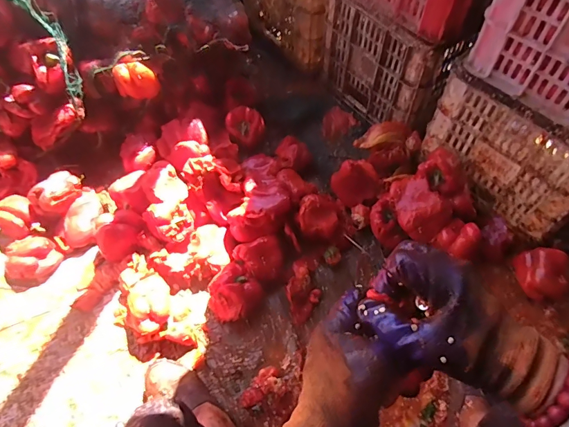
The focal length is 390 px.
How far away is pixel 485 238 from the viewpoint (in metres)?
0.851

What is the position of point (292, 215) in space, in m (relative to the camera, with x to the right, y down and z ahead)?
(0.017, 0.005, 0.854)

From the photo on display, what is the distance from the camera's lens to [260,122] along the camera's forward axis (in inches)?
39.89

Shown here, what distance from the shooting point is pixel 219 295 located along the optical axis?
76.5cm

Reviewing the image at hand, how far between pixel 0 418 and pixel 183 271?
0.399 meters

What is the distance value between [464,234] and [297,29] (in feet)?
2.223

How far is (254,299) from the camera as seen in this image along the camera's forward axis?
768 mm

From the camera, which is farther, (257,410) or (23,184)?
(23,184)

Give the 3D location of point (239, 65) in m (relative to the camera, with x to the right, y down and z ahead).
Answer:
(-0.129, -0.428, 1.145)

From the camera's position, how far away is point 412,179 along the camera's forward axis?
0.854 metres

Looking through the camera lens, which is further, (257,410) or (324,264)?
(324,264)

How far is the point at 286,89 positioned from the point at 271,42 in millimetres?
198

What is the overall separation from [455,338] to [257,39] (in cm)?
112.2

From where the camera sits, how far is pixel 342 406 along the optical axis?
0.913 feet

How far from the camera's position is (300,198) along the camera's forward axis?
2.814ft

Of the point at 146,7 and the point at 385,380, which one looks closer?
the point at 385,380

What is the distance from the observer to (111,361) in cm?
75.2

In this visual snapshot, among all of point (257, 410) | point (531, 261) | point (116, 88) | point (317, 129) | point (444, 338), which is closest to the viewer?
point (444, 338)

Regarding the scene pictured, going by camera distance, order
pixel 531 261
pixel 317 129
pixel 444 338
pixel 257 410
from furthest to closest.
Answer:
pixel 317 129 > pixel 531 261 > pixel 257 410 > pixel 444 338

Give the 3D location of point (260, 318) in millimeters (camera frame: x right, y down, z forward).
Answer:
(-48, 211, 788)

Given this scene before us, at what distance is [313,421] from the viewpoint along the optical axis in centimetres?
27.4

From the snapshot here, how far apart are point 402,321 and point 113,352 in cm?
64.9

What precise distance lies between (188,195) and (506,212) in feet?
2.301
